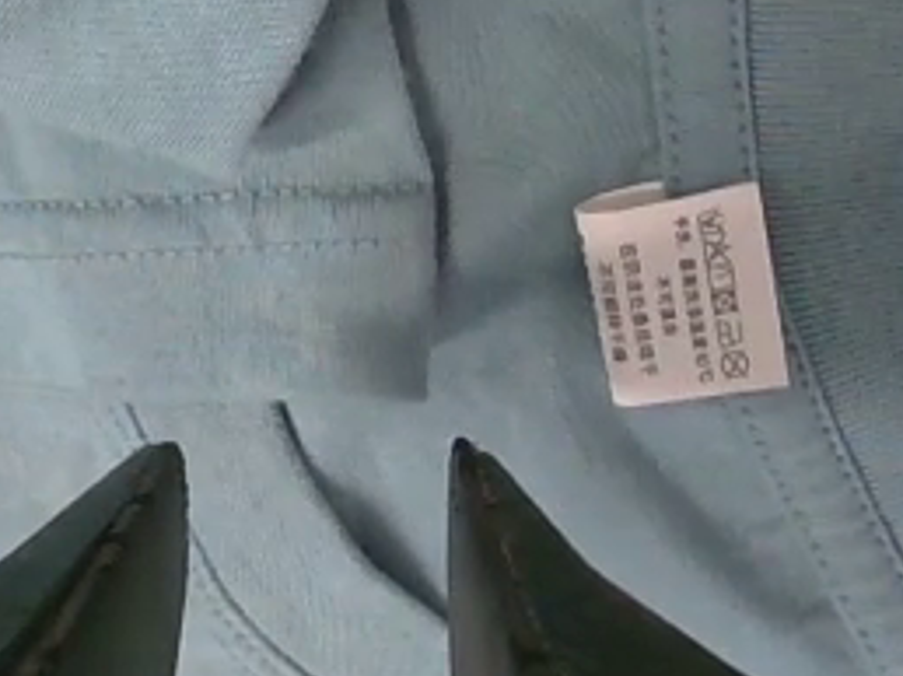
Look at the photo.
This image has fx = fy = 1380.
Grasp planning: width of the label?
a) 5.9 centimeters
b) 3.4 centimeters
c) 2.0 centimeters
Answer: c) 2.0 centimeters
